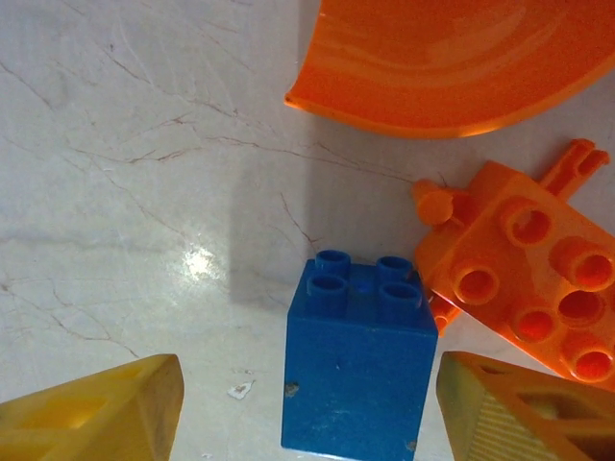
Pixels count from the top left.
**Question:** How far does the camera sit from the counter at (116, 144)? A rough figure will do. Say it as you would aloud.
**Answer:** One hundred seven millimetres

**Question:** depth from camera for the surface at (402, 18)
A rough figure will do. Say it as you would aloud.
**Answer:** Seventy-seven millimetres

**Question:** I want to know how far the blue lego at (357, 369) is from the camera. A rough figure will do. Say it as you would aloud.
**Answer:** Eighty-two millimetres

